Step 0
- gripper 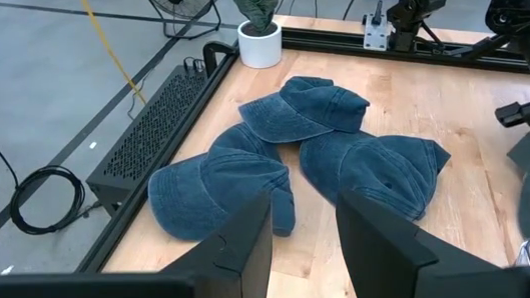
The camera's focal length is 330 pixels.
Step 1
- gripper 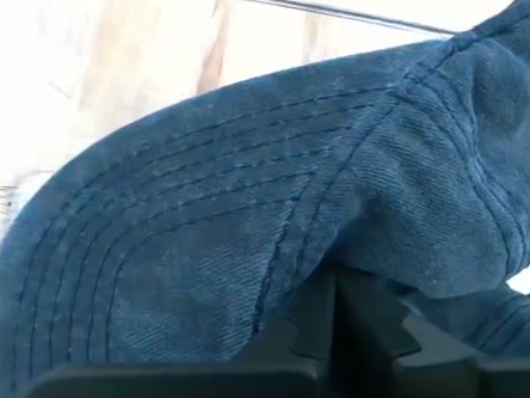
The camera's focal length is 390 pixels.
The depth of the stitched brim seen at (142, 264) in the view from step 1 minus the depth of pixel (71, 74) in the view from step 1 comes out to -0.051 meters.
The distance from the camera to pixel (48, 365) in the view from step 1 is 0.095 meters.
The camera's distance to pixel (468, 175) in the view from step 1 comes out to 0.091 meters.
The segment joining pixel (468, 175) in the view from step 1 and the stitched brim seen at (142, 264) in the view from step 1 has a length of 0.082 meters.
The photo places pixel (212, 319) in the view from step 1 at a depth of 0.089 meters.
